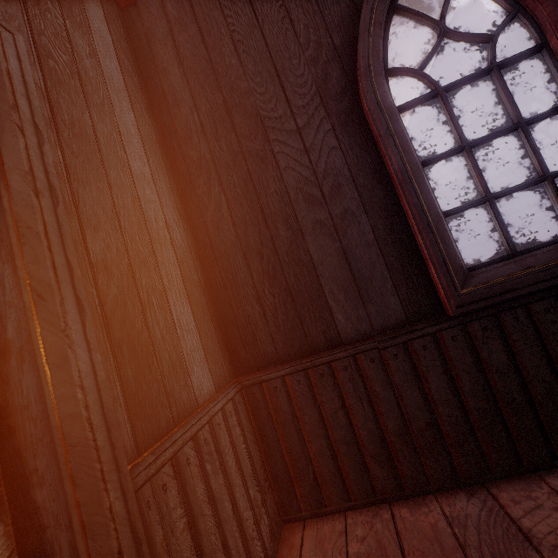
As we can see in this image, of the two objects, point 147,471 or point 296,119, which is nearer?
point 147,471

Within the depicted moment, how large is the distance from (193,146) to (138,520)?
1.99 meters

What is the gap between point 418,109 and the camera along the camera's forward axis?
5195 mm

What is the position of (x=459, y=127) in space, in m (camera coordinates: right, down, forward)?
(1.05, -0.88, 1.62)

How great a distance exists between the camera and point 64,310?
74cm

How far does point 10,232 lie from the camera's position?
73 centimetres

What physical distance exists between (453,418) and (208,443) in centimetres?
127

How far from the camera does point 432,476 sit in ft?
4.91

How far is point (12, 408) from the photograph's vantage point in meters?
0.71

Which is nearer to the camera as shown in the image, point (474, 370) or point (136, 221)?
point (136, 221)

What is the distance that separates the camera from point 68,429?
0.67m

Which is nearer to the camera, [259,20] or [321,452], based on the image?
[321,452]

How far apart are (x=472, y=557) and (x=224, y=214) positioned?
2.06m

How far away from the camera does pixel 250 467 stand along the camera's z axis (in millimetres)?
1492

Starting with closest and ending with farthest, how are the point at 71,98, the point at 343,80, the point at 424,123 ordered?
the point at 71,98, the point at 343,80, the point at 424,123

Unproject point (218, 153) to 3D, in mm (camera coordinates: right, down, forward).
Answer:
(-413, -854, 1903)

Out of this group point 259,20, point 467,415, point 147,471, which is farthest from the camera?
point 259,20

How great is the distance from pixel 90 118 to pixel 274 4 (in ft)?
5.01

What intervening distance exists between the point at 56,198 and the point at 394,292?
159cm

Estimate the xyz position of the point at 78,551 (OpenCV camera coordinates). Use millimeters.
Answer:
(-452, 616, 631)

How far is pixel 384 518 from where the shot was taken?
144 centimetres

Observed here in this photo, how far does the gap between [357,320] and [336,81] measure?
151 centimetres

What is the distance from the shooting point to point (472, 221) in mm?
5680
